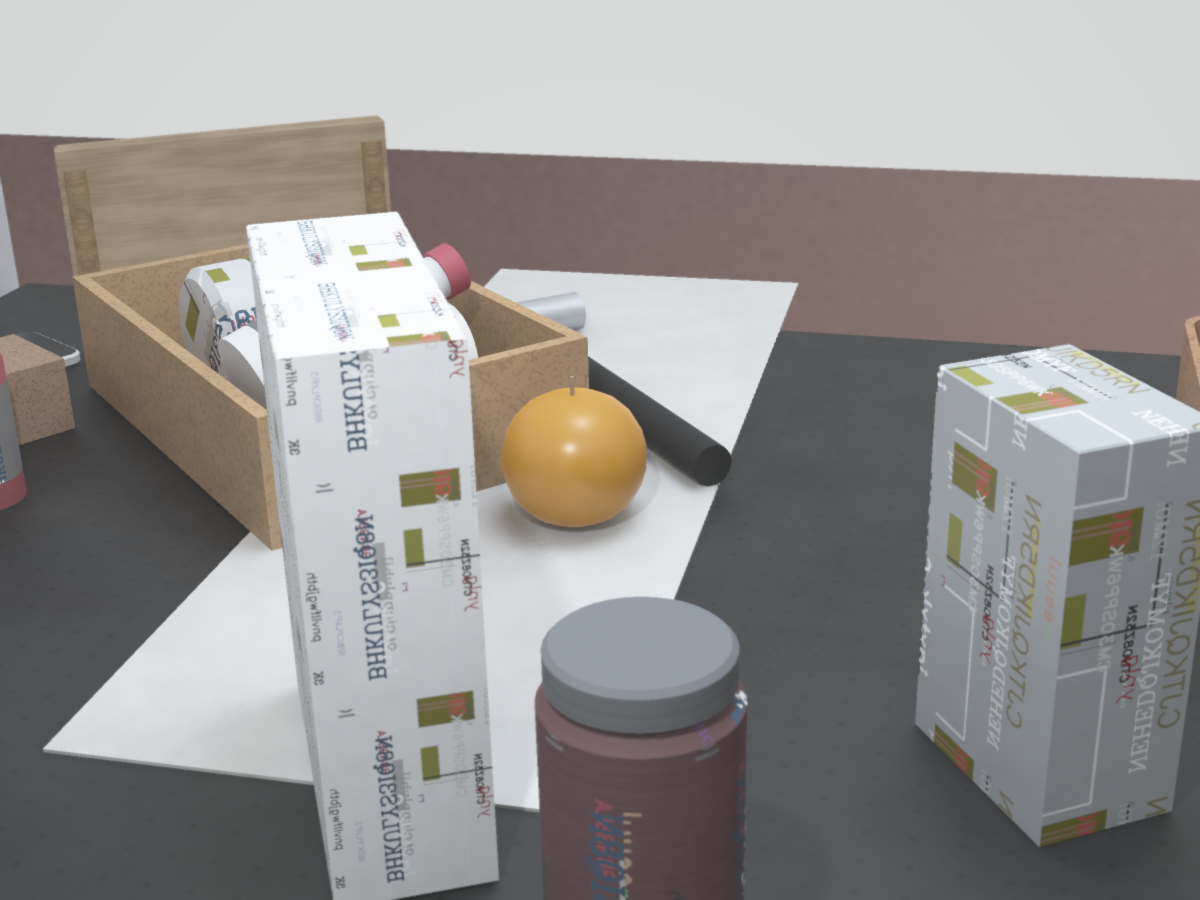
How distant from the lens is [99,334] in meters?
1.03

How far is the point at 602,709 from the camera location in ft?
1.53

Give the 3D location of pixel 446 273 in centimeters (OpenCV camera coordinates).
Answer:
(-8.8, -10.1, 93.8)

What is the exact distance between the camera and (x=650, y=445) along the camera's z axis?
0.95 meters

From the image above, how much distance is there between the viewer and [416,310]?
543 mm

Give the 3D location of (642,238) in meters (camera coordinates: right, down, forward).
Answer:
(0.121, -0.601, 4.654)

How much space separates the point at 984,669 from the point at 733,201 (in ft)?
14.62

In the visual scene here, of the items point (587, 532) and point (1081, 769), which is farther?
point (587, 532)

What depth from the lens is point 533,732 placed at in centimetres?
69.3

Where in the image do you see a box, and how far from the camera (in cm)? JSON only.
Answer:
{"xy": [1060, 587], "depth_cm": 57.5}

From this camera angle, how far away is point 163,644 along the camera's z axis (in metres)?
0.77

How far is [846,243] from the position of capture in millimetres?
4561

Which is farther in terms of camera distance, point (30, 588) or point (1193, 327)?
point (1193, 327)

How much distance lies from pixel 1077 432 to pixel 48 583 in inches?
20.59

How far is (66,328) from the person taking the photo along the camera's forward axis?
1199mm

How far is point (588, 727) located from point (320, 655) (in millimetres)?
118

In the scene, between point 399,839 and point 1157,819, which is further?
point 1157,819

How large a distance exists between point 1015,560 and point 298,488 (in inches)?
10.29
